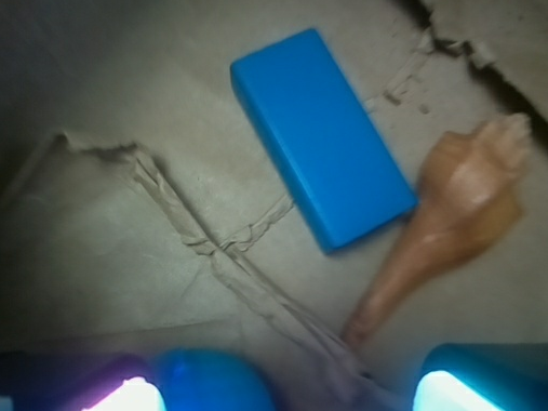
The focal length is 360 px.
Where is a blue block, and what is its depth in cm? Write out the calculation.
Pixel: (347, 184)
Edges: (269, 47), (372, 229)
Size in the image = √((372 − 269)² + (229 − 47)²) = 209 px
True size ≈ 6.1 cm
Depth = focal length × true size ÷ size in the image = 360 × 6.1 ÷ 209 = 10.5 cm
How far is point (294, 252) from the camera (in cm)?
11.1
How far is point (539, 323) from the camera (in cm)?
11.5
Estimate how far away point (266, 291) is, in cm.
10.5
